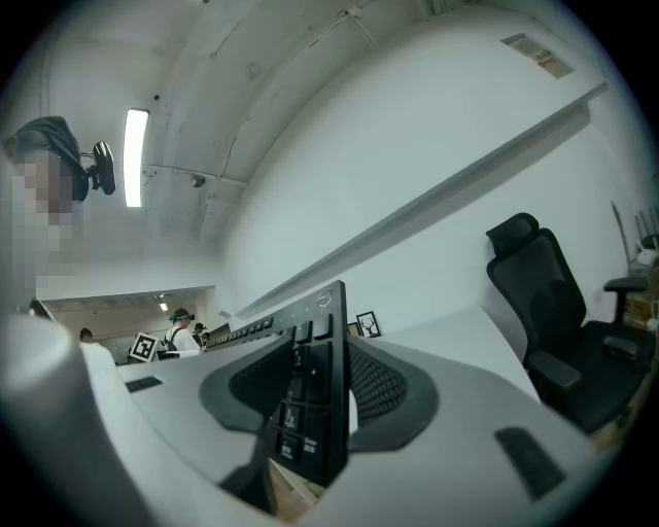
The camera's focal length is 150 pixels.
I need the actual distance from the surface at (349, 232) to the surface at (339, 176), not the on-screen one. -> 0.43 m.
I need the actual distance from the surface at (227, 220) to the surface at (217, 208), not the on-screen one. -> 0.37 m.
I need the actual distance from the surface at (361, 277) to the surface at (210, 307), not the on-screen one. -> 3.91 m.
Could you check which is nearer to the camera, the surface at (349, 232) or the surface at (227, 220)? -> The surface at (349, 232).
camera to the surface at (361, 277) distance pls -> 1.15 m.
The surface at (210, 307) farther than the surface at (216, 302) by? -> 0.70 m.
